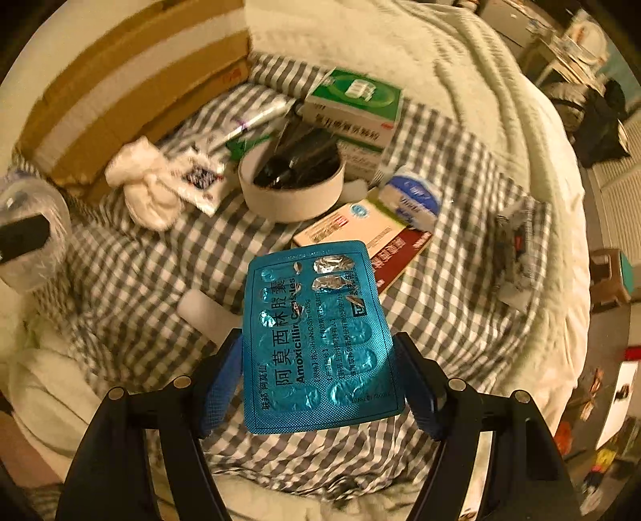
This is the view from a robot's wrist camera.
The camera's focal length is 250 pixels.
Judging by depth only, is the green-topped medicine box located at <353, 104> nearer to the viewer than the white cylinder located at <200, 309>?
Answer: Yep
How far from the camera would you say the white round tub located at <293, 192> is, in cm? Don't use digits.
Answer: Eighteen centimetres
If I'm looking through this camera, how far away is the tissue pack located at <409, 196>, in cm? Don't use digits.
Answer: Twenty-one centimetres
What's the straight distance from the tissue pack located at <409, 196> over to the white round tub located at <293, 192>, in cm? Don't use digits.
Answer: Eleven centimetres
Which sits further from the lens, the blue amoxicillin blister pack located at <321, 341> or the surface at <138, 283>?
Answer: The surface at <138, 283>
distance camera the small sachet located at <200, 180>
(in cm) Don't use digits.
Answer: Twenty-one centimetres
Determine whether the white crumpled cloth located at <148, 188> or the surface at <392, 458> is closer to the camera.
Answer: The white crumpled cloth located at <148, 188>
